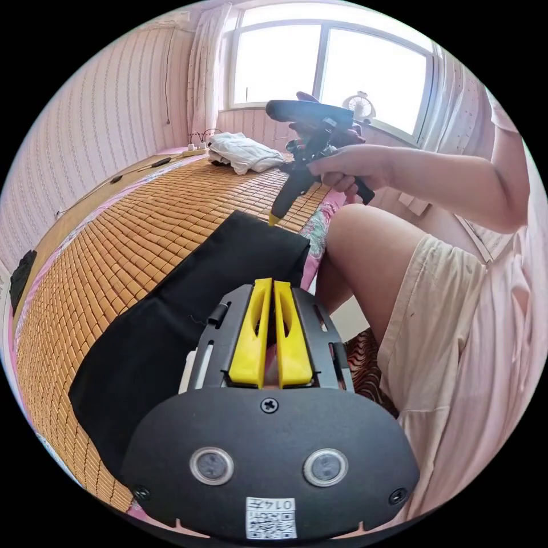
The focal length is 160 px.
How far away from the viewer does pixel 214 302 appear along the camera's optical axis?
0.24 meters

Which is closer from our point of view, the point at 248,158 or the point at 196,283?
the point at 196,283

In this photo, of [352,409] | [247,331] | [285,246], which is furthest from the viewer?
[285,246]

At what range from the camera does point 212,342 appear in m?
0.07

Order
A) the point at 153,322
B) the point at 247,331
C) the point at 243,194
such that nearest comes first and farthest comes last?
the point at 247,331
the point at 153,322
the point at 243,194

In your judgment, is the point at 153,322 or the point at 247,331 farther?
the point at 153,322

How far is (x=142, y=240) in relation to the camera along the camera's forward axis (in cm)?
33.8

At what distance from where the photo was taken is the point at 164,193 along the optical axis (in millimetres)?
493

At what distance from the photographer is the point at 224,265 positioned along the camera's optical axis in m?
0.29

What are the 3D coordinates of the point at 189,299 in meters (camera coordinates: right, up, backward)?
(-0.142, -0.033, -0.241)

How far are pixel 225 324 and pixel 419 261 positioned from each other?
24.5 centimetres

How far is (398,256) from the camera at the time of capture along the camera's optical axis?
0.20m

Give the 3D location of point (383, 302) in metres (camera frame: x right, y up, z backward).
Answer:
(0.170, -0.036, -0.220)

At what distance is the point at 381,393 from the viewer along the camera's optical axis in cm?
17.9

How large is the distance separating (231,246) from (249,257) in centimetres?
4.9

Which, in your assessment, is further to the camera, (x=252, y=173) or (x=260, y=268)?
(x=252, y=173)

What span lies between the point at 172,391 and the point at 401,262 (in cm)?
37.1

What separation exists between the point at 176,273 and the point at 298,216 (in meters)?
0.33

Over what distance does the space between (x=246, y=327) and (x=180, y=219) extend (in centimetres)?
43.8

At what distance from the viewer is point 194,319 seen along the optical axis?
222mm

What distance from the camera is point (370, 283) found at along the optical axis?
25.3cm

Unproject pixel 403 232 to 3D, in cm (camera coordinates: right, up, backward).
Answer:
(21.5, 8.0, -21.2)

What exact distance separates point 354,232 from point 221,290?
278 mm
